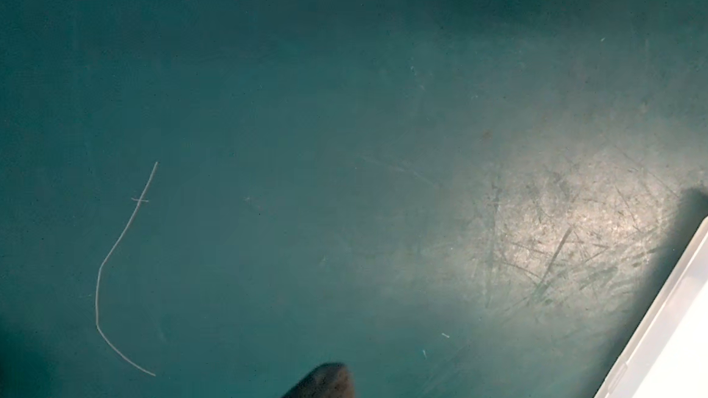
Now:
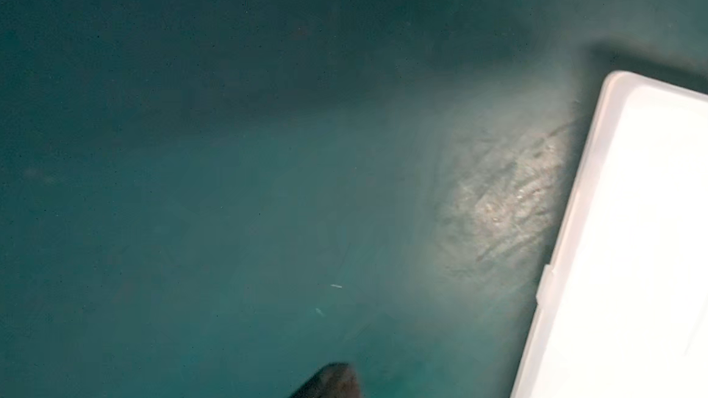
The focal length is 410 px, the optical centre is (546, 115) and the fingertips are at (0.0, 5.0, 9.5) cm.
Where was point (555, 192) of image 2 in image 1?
[638, 296]
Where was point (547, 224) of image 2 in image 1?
[625, 320]
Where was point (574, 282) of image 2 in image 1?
[649, 382]
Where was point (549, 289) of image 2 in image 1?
[620, 378]
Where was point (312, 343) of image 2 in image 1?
[408, 376]
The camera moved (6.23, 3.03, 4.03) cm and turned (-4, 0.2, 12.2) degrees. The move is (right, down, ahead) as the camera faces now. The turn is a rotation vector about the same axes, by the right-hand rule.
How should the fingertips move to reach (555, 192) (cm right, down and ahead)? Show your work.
Same point in image 1: (638, 296)
Lens distortion: small
With the camera's turn undone = (638, 296) rotated by (4, -0.2, -12.2) degrees = (666, 240)
Parallax in x = 666 - 555 = 111 px
Pixels from centre = 666 - 546 = 120 px
Depth = (focal length * move right - pixels from centre * move ahead) / parallax = (410 * 6.23 - 120 * 4.03) / 111 = (2554.3 - 483.6) / 111 = 2070.7 / 111 = 18.7 cm
Right of the camera ~ 0.4 cm
Down from the camera ~ 3.3 cm
From the fingertips = (right, down, depth) - fingertips = (0.4, 3.3, 18.7) - (0.0, 5.0, 9.5) = (0.4, -1.7, 9.2) cm
Between the fingers? no
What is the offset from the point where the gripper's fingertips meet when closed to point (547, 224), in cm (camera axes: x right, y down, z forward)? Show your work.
Same point in image 1: (625, 320)
Lens distortion: small
With the camera's turn undone = (625, 320) rotated by (4, -0.2, -12.2) degrees = (658, 265)
Parallax in x = 658 - 547 = 111 px
Pixels from centre = 658 - 546 = 112 px
Depth = (focal length * move right - pixels from centre * move ahead) / parallax = (410 * 6.23 - 112 * 4.03) / 111 = (2554.3 - 451.36) / 111 = 2102.94 / 111 = 18.9 cm
Right of the camera ~ 0.0 cm
Down from the camera ~ 4.7 cm
From the fingertips = (right, down, depth) - fingertips = (0.0, 4.7, 18.9) - (0.0, 5.0, 9.5) = (0.0, -0.3, 9.4) cm
Between the fingers? no
